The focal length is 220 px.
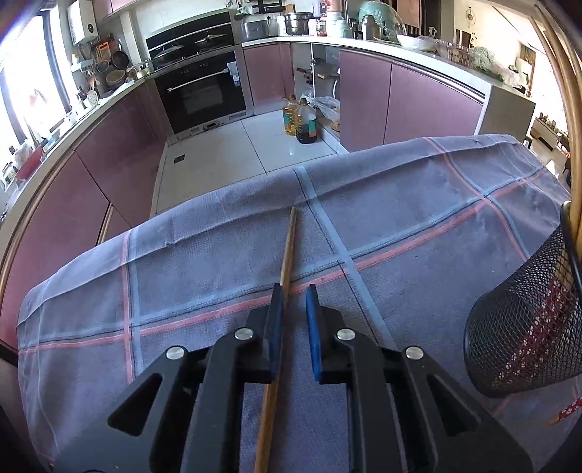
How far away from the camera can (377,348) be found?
6.9cm

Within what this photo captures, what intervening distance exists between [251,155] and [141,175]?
2.631 feet

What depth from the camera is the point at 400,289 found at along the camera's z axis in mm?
135

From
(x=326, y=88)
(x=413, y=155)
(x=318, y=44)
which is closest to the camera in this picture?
(x=413, y=155)

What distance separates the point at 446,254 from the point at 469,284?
0.103 feet

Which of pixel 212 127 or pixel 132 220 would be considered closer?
pixel 132 220

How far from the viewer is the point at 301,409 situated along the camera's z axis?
0.096 m

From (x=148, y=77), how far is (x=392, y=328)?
2.297 metres

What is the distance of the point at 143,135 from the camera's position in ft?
4.192

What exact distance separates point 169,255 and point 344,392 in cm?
15.7

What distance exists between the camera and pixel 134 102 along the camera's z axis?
1.159m

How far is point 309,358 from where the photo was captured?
114mm

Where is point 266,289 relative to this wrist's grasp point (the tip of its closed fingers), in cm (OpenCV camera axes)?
(-1.8, 0.1, 1.0)

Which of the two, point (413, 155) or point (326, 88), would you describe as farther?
point (326, 88)

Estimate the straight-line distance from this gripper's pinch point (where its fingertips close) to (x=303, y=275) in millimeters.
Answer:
19

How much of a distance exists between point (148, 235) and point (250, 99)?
2.166m

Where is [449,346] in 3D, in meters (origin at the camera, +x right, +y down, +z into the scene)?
(0.102, 0.074, 0.106)

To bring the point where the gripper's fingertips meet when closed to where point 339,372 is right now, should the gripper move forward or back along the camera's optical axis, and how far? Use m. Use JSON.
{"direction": "back", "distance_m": 0.066}

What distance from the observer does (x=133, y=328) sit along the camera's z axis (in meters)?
0.125

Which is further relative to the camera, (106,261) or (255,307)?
(106,261)

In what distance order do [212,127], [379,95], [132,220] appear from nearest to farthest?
[379,95], [132,220], [212,127]

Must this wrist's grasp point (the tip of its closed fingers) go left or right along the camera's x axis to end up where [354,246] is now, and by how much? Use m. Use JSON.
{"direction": "right", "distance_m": 0.044}

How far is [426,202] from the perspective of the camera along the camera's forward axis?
173 mm

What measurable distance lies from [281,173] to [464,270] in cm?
17.4

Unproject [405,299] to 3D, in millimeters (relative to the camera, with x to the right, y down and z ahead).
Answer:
(74, 43, 131)

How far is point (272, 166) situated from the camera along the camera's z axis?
4.789 ft

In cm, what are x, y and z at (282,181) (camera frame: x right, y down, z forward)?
(-1.0, -4.5, 18.7)
